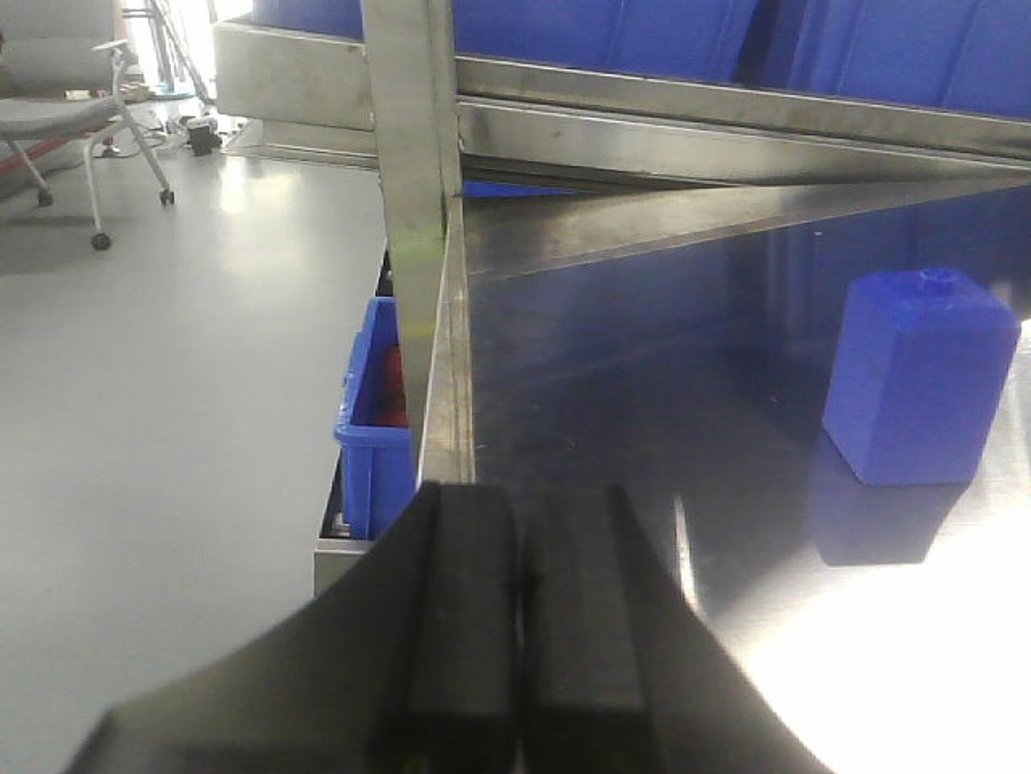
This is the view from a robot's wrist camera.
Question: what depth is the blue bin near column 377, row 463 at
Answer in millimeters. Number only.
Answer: 901

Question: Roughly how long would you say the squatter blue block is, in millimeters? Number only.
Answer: 79

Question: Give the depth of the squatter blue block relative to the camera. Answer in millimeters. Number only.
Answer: 268

